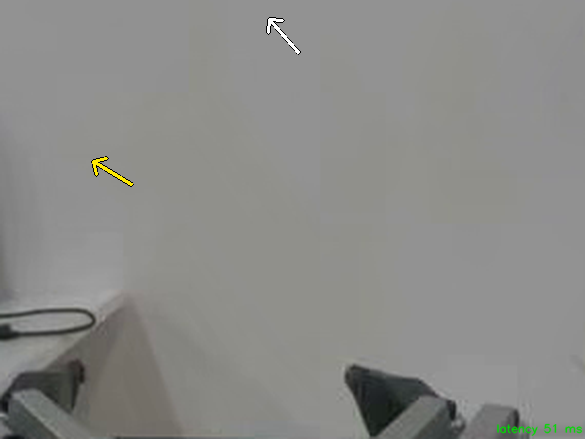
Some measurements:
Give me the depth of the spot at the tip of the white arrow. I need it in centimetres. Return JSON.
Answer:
{"result_cm": 73.5}
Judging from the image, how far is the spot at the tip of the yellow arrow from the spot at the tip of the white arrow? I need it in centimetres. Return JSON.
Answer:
{"result_cm": 25.7}
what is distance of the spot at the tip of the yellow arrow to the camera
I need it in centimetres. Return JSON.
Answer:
{"result_cm": 77.0}
